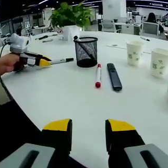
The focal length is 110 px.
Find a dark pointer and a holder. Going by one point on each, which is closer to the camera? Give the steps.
Dark pointer: at (114, 76), depth ~ 30.7 cm
Holder: at (86, 51), depth ~ 37.7 cm
Comparison: 30.7 < 37.7
Closer: dark pointer
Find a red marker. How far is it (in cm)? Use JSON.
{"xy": [97, 75], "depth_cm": 32.3}
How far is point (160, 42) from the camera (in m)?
0.791
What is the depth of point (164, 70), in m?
0.278
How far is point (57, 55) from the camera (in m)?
0.565
